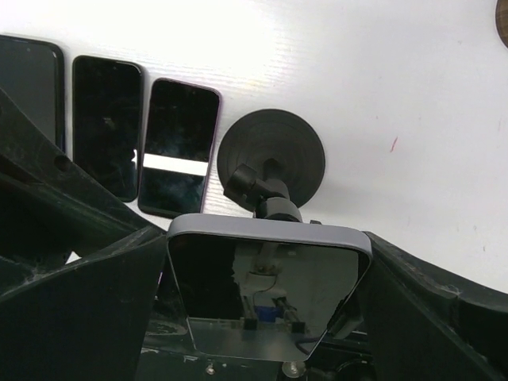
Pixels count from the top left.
Q: Am I, at my fingertips, closer than 20 cm to the phone at (109,79)? Answer yes or no.
A: no
